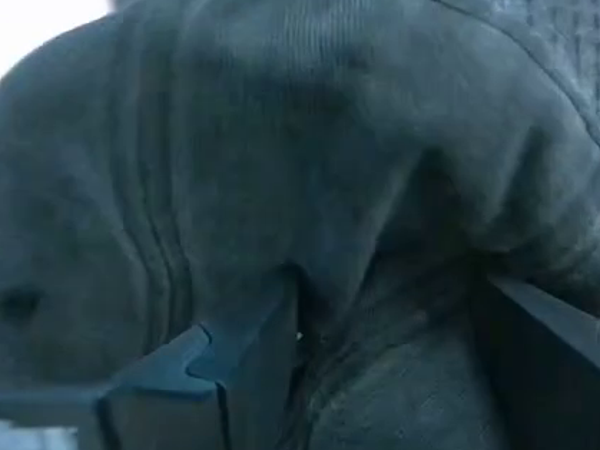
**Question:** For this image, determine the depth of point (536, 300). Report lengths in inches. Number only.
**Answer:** 3.1

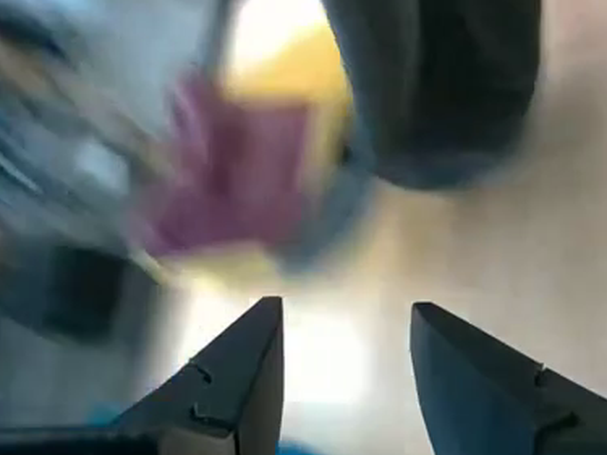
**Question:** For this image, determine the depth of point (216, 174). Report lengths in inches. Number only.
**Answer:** 16.0

